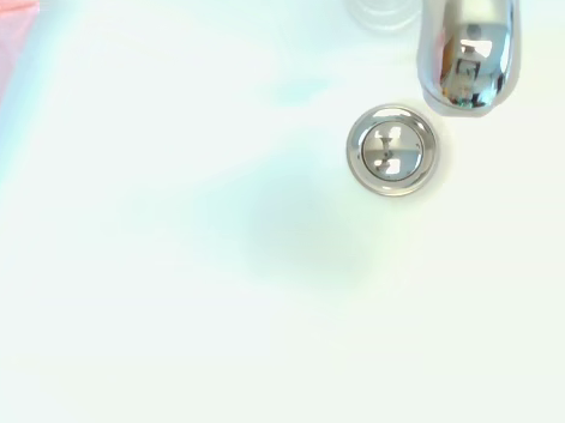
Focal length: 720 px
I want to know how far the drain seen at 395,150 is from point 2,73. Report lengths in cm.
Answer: approx. 23.4 cm
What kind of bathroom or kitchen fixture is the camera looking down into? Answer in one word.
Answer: Sink
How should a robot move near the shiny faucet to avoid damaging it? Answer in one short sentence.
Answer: Move slowly and avoid knocking or scraping its polished metal surface.
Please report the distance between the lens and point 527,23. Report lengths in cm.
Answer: approx. 40.6 cm
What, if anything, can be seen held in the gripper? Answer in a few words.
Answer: Nothing visible
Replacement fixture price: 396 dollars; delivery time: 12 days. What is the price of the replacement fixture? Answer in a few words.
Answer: 396 dollars
